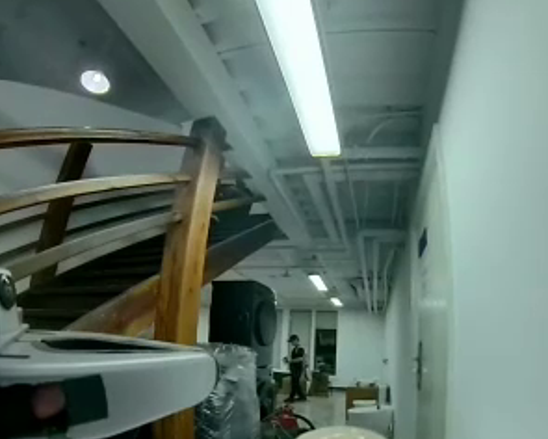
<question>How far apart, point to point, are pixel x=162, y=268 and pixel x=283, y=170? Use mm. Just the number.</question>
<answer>1125</answer>
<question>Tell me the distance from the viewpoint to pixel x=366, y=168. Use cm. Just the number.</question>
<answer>185</answer>
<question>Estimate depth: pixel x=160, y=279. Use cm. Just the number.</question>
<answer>122</answer>
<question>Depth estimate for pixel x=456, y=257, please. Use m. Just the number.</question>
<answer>0.86</answer>
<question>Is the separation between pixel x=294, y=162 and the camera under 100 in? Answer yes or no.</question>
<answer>Yes</answer>
